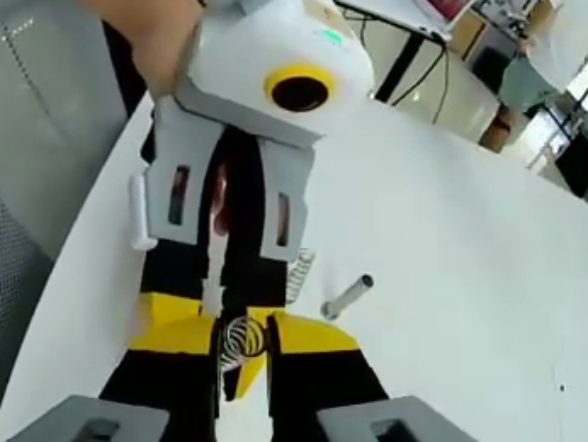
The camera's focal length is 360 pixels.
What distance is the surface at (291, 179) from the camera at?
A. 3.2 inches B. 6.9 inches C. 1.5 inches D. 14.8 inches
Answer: B.
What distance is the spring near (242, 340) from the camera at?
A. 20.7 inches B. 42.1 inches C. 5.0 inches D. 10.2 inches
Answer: C.
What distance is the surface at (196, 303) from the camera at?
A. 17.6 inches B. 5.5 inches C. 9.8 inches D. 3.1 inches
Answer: B.
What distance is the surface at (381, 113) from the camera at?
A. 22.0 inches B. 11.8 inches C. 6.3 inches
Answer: A.
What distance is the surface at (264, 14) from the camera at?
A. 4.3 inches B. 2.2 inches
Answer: A.
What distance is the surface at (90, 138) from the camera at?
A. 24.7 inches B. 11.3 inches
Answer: B.
